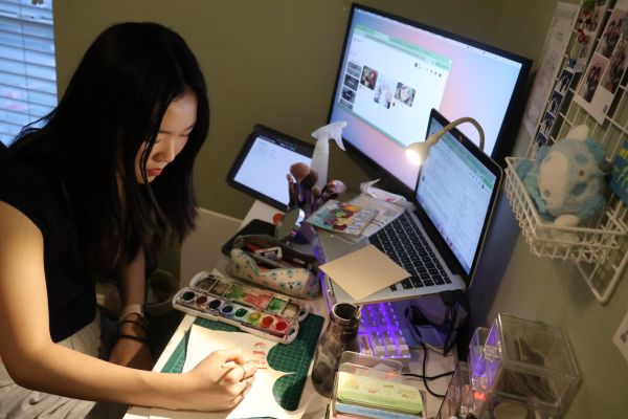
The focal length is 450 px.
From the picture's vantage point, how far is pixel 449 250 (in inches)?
39.6

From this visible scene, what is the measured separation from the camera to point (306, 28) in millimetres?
1514

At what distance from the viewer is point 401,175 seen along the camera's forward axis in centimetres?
133

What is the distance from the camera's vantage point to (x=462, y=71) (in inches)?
43.2

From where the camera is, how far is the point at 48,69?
1.96 m

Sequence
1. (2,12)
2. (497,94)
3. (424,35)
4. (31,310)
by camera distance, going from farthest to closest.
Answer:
(2,12)
(424,35)
(497,94)
(31,310)

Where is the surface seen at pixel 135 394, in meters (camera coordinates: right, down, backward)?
(-0.31, 0.33, -0.79)

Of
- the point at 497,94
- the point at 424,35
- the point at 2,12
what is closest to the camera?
the point at 497,94

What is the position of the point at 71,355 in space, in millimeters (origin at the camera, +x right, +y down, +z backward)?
(-442, 266, -821)

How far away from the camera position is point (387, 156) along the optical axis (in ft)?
4.51

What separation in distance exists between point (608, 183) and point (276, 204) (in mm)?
1032

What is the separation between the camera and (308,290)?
3.54ft

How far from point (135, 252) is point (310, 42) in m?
0.89

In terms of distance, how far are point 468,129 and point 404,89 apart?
245mm

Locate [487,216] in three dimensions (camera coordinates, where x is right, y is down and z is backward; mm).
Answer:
(320, 13, -832)

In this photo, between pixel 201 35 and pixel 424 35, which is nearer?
pixel 424 35

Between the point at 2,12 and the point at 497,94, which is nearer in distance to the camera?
the point at 497,94

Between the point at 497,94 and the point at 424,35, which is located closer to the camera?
the point at 497,94

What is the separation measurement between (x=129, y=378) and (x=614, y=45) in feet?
3.09

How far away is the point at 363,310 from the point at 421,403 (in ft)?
1.17

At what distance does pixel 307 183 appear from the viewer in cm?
126

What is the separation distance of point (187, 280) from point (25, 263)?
1185 millimetres

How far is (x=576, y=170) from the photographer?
1.79ft
